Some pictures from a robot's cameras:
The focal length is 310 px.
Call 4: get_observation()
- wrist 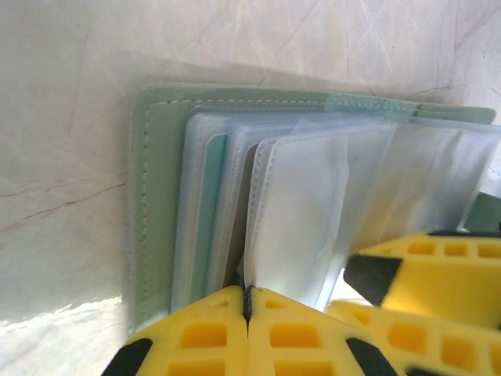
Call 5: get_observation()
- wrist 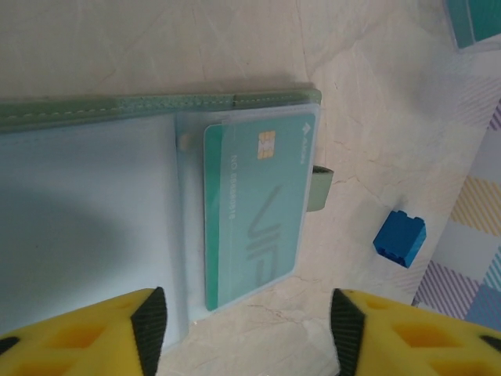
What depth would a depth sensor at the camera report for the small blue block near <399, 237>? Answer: 28.4 cm
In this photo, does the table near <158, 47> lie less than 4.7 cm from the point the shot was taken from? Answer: no
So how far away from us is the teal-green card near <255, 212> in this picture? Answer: 13.2 cm
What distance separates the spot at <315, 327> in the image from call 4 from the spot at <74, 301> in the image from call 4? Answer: 6.3 cm
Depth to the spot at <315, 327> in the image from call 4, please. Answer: 6.8 cm
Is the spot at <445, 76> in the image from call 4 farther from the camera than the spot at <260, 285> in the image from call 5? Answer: no
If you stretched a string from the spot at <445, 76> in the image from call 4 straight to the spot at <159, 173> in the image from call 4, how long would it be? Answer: 12.4 cm
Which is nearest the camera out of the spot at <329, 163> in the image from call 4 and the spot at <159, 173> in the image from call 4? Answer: the spot at <159, 173> in the image from call 4
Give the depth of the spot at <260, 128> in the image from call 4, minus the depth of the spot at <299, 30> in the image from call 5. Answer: -6.0 cm
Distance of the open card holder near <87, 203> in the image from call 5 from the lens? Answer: 8.8 cm
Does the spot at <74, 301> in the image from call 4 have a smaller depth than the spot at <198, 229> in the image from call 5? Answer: yes
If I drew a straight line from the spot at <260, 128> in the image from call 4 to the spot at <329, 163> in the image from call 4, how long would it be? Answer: 3.4 cm
